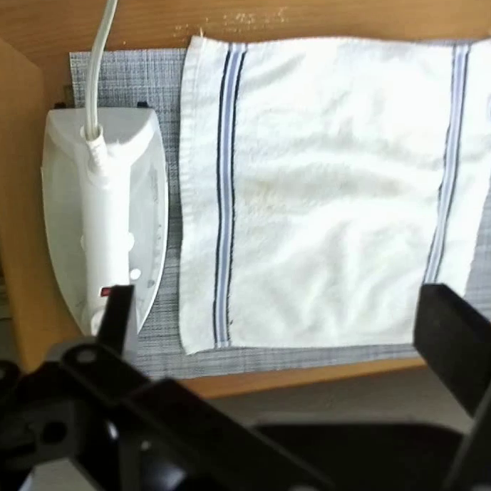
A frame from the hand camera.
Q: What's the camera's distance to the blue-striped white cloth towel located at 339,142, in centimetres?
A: 50.4 cm
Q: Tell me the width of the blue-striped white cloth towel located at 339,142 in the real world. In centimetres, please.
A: 31.7 cm
